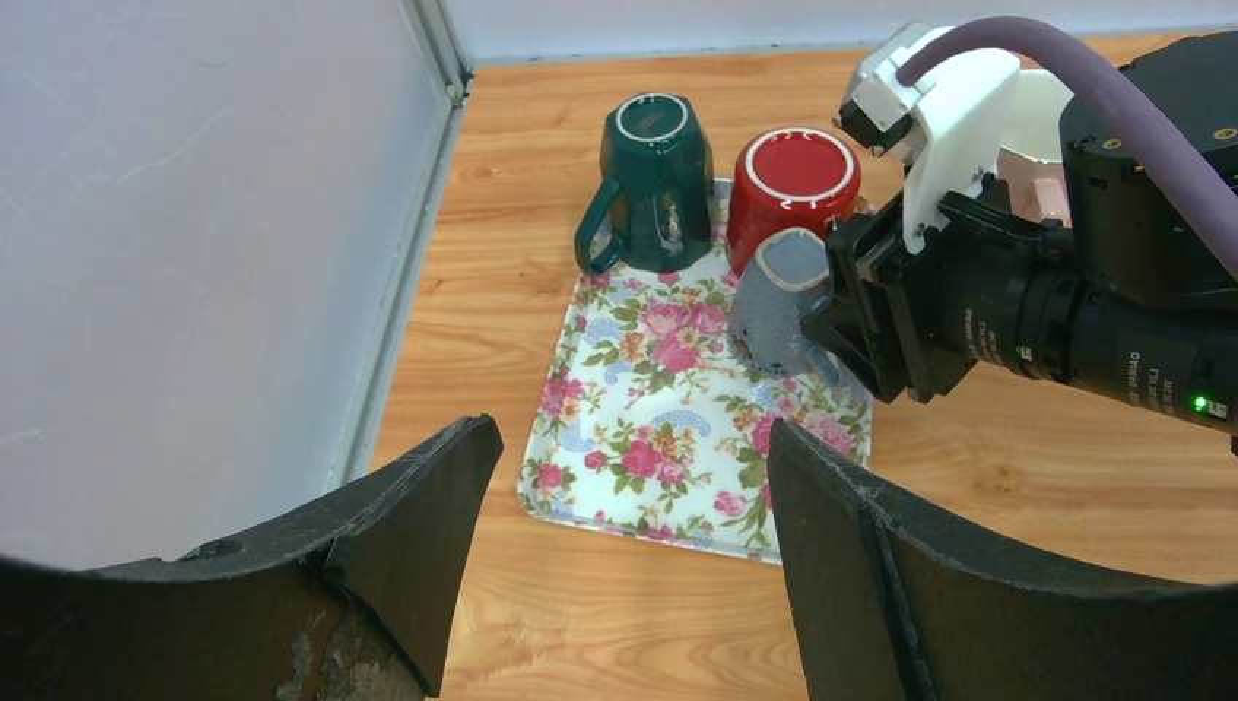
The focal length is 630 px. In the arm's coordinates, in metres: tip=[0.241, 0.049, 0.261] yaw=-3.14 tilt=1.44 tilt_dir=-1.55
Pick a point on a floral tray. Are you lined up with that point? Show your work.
Floral tray: at (657, 453)
Where the gripper would land if lowered straight down: (675, 615)
Error right in the picture ≈ -0.009 m
Error up in the picture ≈ 0.099 m
Picture right, in the arm's axes = (cos(yaw), sin(yaw)) = (cos(-3.14), sin(-3.14)) = (-1.000, -0.002)
Picture up, in the arm's axes = (-sin(yaw), cos(yaw)) = (0.002, -1.000)
Move = error right × picture right + error up × picture up = -0.009 × (-1.000, -0.002) + 0.099 × (0.002, -1.000) = (0.009, -0.099) m
New position = tip + move = (0.241, 0.049) + (0.009, -0.099) = (0.250, -0.050) m
Length of the move = √(0.009² + (-0.099)²) = 0.099 m
Lined up (within 0.02 m)? 0.099 ≥ 0.02, so no
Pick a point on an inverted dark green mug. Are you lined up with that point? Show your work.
Inverted dark green mug: at (657, 168)
Where the gripper would land if lowered straight down: (675, 615)
Error right in the picture ≈ 0.000 m
Error up in the picture ≈ 0.255 m
Picture right, in the arm's axes = (cos(yaw), sin(yaw)) = (cos(-3.14), sin(-3.14)) = (-1.000, -0.002)
Picture up, in the arm's axes = (-sin(yaw), cos(yaw)) = (0.002, -1.000)
Move = error right × picture right + error up × picture up = 0.000 × (-1.000, -0.002) + 0.255 × (0.002, -1.000) = (0.001, -0.255) m
New position = tip + move = (0.241, 0.049) + (0.001, -0.255) = (0.242, -0.206) m
Length of the move = √(0.001² + (-0.255)²) = 0.255 m
Lined up (within 0.02 m)? 0.255 ≥ 0.02, so no
